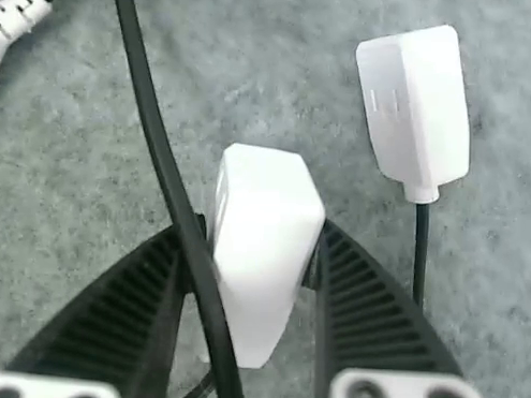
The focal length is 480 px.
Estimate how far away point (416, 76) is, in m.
0.146
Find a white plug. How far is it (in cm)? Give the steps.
Pixel: (410, 71)
Opposite edges: (404, 33), (433, 200)
Apparent size = sqrt((433 - 404)^2 + (200 - 33)^2) = 169 px
Actual size: about 5.6 cm
Distance = focal length * actual size / apparent size = 480 * 5.6 / 169 = 15.9 cm
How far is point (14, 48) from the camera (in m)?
0.143
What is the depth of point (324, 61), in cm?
16.7
